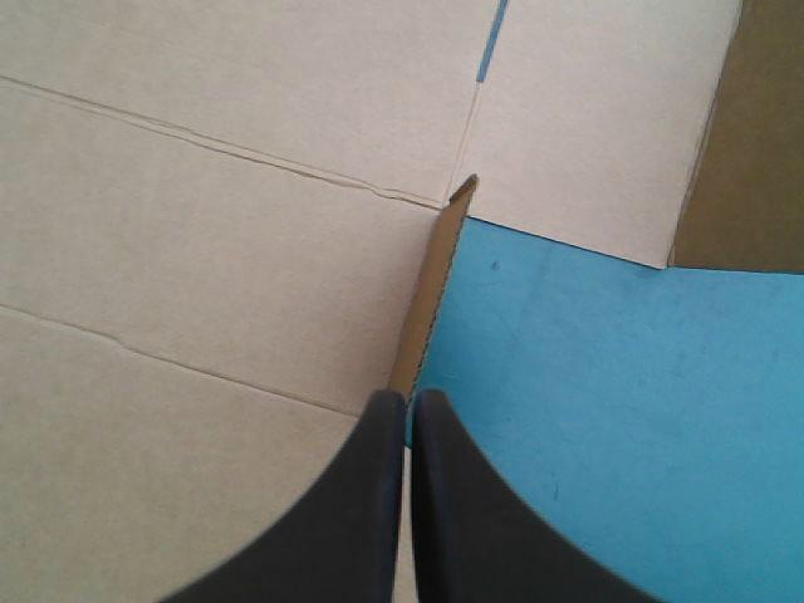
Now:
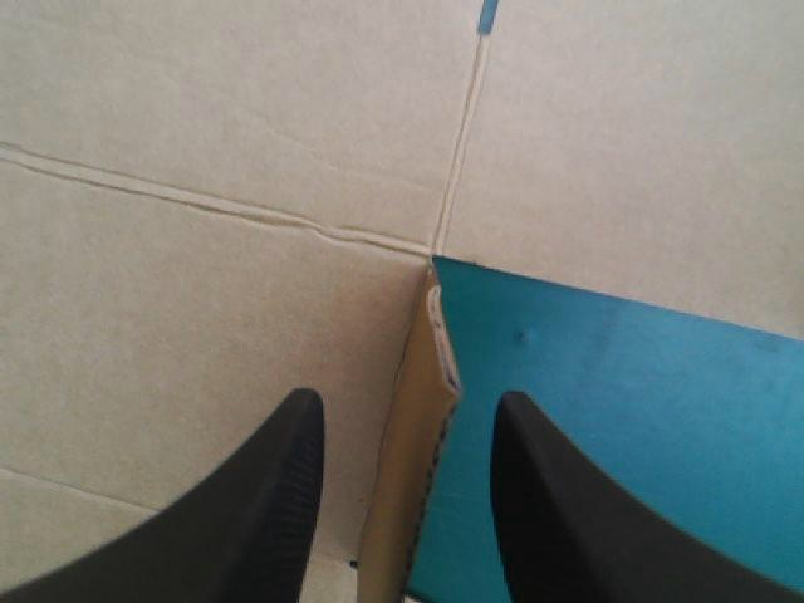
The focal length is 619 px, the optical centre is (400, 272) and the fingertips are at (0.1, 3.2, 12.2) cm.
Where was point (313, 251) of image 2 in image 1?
[368, 204]
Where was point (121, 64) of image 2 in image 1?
[262, 86]
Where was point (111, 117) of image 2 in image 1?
[251, 115]
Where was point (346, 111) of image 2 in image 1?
[396, 120]
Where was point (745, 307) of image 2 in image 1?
[628, 248]
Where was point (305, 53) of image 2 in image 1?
[375, 87]
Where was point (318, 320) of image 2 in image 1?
[367, 249]
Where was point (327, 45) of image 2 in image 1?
[388, 83]
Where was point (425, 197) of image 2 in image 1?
[440, 173]
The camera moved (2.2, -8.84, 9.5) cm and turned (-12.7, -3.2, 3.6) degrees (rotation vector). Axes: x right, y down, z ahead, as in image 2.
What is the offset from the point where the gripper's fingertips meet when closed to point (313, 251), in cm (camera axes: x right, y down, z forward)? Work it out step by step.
In image 1: (368, 204)
Lens distortion: small
Corrected for the turn = (368, 204) rotated by (12.7, 3.2, -3.6) degrees = (393, 61)
Parallax in y = 61 − 251 = -190 px
Pixels from centre = 61 − 272 = -211 px
Depth = (focal length × move down − pixels from centre × move ahead) ÷ parallax = (619 × (-8.84) − (-211) × 9.5) ÷ (-190) = (-5471.96 − (-2004.5)) ÷ (-190) = -3467.46 ÷ (-190) = 18.2 cm
Right of the camera = (x − centre x) × depth ÷ focal length = (313 − 400) × 18.2 ÷ 619 = -2.6 cm
Down from the camera = (y − centre y) × depth ÷ focal length = (251 − 272) × 18.2 ÷ 619 = -0.6 cm
Offset = (right, down, depth) − fingertips = (-2.6, -0.6, 18.2) − (0.1, 3.2, 12.2) = (-2.7, -3.8, 6.0) cm
Would the fingertips close on that exact spot? no
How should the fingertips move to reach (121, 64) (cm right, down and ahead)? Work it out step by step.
In image 1: (262, 86)
Lens distortion: small
Corrected for the turn = (262, 86) rotated by (12.7, 3.2, -3.6) degrees = (270, -64)
Parallax in x = 270 − 121 = 149 px
Pixels from centre = 270 − 400 = -130 px
Depth = (focal length × move right − pixels from centre × move ahead) ÷ parallax = (619 × 2.2 − (-130) × 9.5) ÷ 149 = (1361.8 − (-1235)) ÷ 149 = 2596.8 ÷ 149 = 17.4 cm
Right of the camera = (x − centre x) × depth ÷ focal length = (121 − 400) × 17.4 ÷ 619 = -7.8 cm
Down from the camera = (y − centre y) × depth ÷ focal length = (64 − 272) × 17.4 ÷ 619 = -5.8 cm
Offset = (right, down, depth) − fingertips = (-7.8, -5.8, 17.4) − (0.1, 3.2, 12.2) = (-7.9, -9.0, 5.2) cm
Would the fingertips close on that exact spot? no
